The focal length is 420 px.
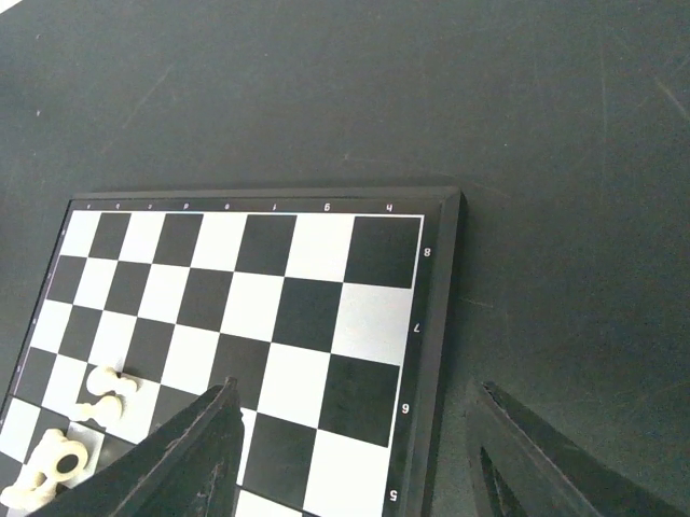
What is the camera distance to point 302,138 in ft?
0.80

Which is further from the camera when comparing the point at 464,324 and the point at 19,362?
the point at 19,362

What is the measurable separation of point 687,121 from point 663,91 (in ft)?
0.05

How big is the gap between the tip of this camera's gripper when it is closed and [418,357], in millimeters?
76

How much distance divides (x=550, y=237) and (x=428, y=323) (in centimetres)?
6.2

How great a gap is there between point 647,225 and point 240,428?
0.528 feet

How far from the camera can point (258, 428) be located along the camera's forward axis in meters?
0.19

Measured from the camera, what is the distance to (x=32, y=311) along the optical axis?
0.28 m

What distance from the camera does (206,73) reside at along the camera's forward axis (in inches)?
11.83

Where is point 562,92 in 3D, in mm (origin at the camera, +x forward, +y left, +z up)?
(187, -99, 75)

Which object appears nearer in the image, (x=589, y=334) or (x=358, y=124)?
(x=589, y=334)

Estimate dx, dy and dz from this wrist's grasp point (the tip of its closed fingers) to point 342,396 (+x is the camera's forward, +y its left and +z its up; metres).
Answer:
(0.079, 0.002, -0.024)

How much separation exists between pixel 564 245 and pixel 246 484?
16.8cm

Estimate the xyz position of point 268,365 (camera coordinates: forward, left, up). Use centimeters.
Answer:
(19.3, 3.3, -4.9)

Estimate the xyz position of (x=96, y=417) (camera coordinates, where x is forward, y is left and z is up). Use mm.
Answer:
(217, 127, -82)

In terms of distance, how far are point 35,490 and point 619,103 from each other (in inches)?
13.35

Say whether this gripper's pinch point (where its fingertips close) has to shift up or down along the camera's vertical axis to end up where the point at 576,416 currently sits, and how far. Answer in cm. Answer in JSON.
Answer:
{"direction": "down", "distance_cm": 2.4}

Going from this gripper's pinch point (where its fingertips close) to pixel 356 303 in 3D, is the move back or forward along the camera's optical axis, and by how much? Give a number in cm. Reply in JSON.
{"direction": "forward", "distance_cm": 8.8}

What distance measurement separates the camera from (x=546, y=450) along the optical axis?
61 millimetres

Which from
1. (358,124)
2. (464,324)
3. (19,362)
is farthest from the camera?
(19,362)

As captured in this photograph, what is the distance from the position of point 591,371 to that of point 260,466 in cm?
13.9

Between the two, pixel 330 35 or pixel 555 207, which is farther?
pixel 330 35

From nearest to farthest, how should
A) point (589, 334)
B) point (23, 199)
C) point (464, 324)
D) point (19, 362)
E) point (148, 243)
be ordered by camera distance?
point (589, 334), point (464, 324), point (148, 243), point (19, 362), point (23, 199)

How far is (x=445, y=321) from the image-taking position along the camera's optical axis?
168 mm

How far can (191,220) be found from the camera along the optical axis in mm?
242

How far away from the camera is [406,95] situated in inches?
8.71

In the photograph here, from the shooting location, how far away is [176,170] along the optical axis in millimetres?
284
